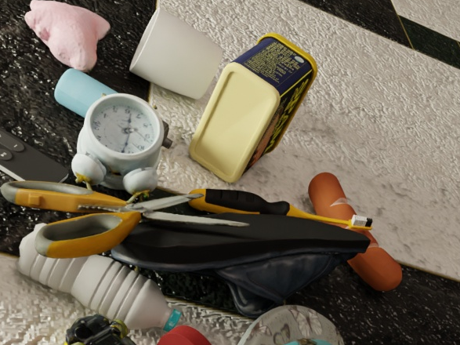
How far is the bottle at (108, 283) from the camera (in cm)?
57.9
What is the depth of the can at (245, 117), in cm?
78.9
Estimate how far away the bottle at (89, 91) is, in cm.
75.6
